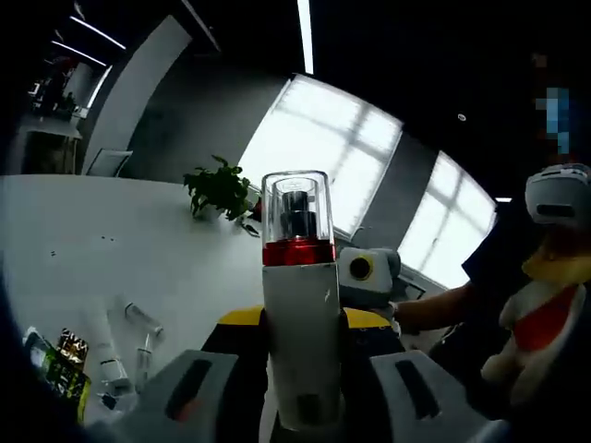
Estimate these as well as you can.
**If I'm looking through this camera, how far away is the potted green plant at x=220, y=188?**
91cm, roughly.

**what is distance of the spot at x=271, y=127 to the camera**
The camera is 245cm from the spot at x=271, y=127.

**the spot at x=225, y=175 further from lens than the spot at x=411, y=268**
No

**Find the distance between the spot at x=208, y=81 and the camera.**
Somewhere near 230cm.

**is the spot at x=337, y=223 closer than 100cm to the camera**
No

